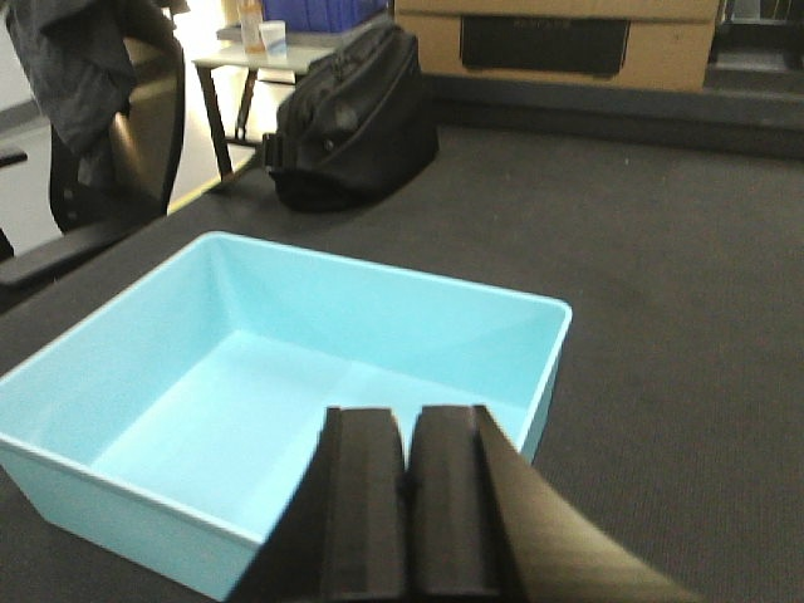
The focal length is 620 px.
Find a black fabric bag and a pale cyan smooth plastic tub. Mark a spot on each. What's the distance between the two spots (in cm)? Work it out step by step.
Black fabric bag: pixel (356, 135), depth ~ 73.1 cm
Pale cyan smooth plastic tub: pixel (160, 430), depth ~ 47.0 cm
Difference in the image plane ~ 31.1 cm
Depth difference = 73.1 - 47.0 = 26.1 cm
Distance = sqrt(difference in the image plane**2 + depth difference**2) = sqrt(31.1**2 + 26.1**2) = 40.6 cm
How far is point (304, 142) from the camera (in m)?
0.712
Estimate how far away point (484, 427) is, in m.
0.105
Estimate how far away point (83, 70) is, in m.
1.121
